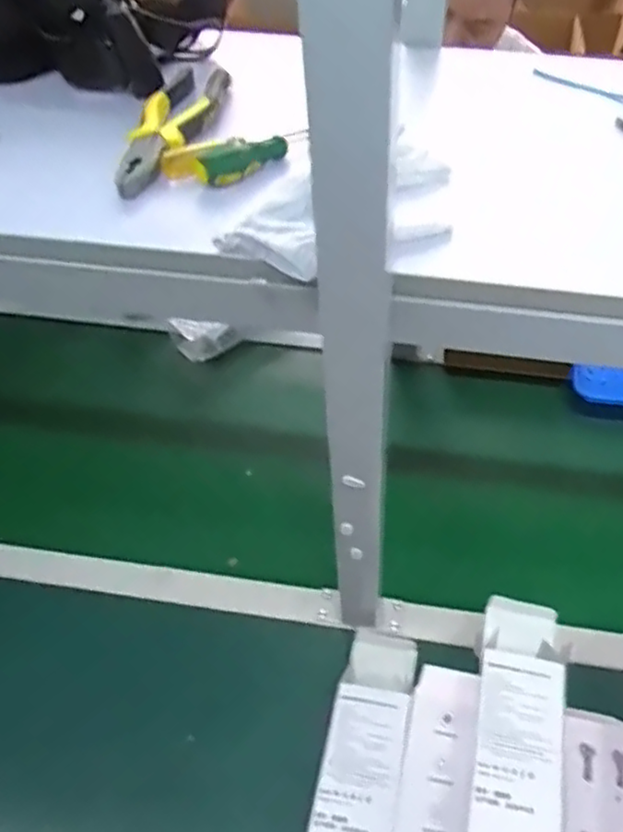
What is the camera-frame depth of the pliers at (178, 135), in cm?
54.7
